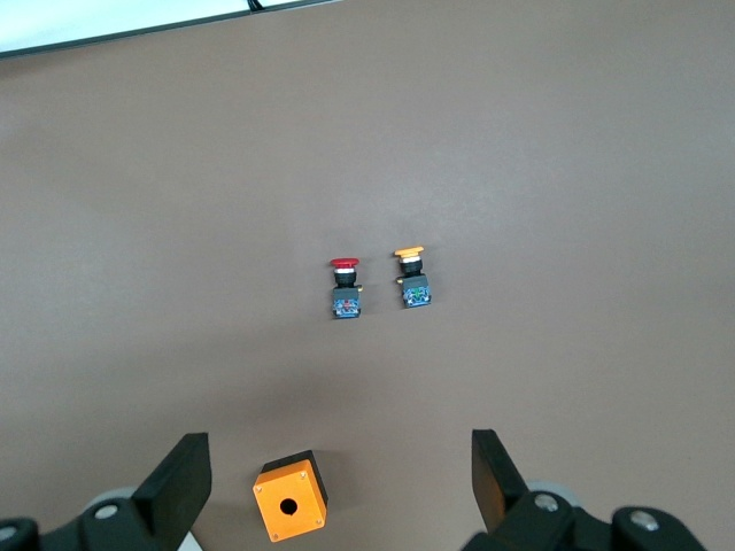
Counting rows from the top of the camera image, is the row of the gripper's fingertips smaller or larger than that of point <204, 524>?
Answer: Smaller.
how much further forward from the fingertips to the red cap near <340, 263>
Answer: 42.7 centimetres.
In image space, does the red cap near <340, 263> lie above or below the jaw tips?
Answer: Above.
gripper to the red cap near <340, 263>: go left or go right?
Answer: Left.
